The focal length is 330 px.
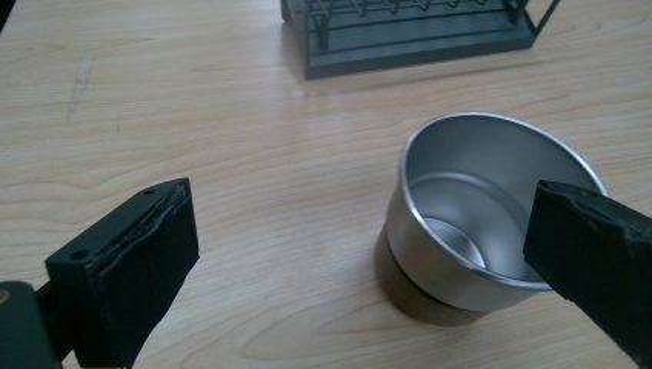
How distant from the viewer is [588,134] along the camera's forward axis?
26.1 centimetres

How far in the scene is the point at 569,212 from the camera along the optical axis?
0.076 m

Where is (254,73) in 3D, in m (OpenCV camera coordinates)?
(-0.060, -0.094, 0.280)

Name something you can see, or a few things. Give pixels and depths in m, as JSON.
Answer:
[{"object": "basket", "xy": [415, 34], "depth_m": 0.295}, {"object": "cup", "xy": [479, 208], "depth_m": 0.185}]

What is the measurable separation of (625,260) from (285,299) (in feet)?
0.481

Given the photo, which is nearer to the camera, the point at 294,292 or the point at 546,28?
the point at 294,292

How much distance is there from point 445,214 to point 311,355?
0.110 m

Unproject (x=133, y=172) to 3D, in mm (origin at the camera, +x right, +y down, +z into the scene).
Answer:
(-127, -8, 218)

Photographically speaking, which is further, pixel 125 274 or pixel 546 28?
pixel 546 28

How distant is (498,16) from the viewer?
316mm

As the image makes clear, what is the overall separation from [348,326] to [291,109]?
0.161 metres

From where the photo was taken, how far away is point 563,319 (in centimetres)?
18.0

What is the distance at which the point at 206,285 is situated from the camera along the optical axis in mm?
180

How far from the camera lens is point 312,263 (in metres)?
0.190

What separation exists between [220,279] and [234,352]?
0.127 ft

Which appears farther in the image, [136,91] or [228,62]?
[228,62]

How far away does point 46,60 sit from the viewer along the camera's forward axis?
0.277m

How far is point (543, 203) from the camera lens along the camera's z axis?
3.28 inches
